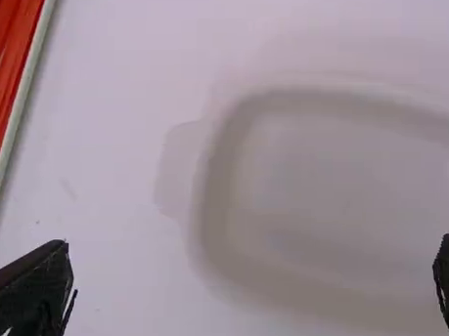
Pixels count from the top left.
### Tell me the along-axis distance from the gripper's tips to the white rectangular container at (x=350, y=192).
About 14.1 cm.

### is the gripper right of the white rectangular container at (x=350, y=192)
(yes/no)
No.

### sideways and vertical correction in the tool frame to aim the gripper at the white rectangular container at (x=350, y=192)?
6.4 cm to the right, 8.5 cm down.

